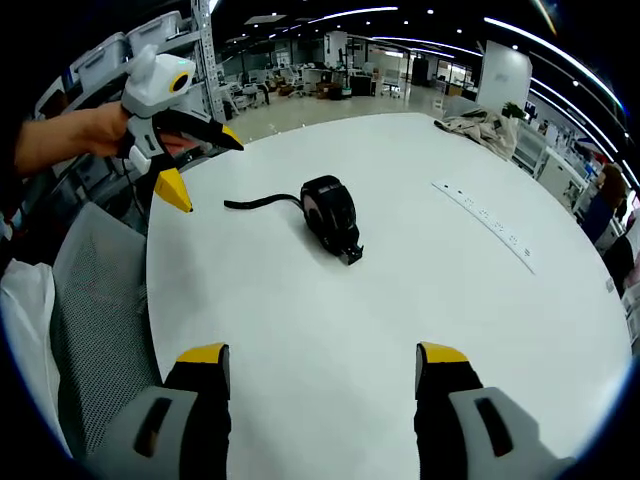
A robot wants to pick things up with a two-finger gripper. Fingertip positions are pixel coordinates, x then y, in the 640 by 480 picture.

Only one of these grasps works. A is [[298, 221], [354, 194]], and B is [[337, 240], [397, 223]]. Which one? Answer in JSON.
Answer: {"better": "A", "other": "misses"}

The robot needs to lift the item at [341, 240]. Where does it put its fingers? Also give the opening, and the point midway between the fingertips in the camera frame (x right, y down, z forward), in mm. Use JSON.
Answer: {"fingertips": [[303, 221], [355, 198]], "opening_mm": 80, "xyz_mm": [9, -48, 265]}

